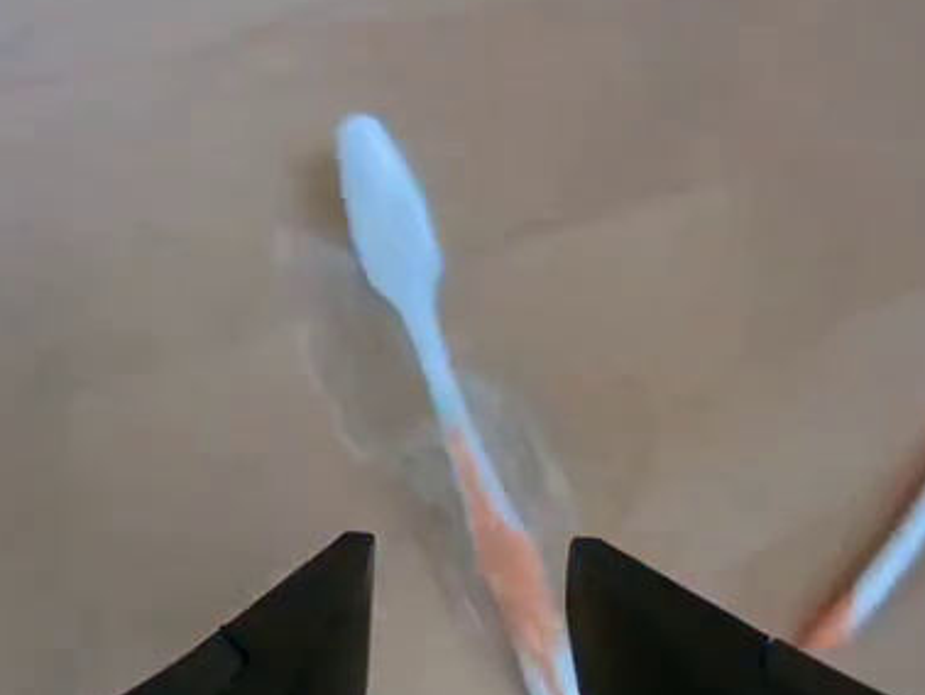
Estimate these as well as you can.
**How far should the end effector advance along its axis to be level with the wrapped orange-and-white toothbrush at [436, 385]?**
0.055 m or so.

